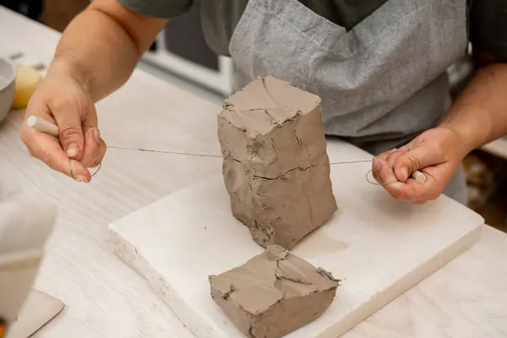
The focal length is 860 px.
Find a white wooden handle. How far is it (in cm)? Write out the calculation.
Location: (42, 125)
Opposite edges: (27, 119), (57, 133)
Size in the image = √((57 - 27)² + (133 - 119)²) = 33 px
Actual size ≈ 4.2 cm
Distance = focal length × actual size / size in the image = 860 × 4.2 / 33 = 109.5 cm
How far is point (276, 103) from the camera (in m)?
1.06
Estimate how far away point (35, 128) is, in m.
1.10
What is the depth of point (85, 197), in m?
1.21
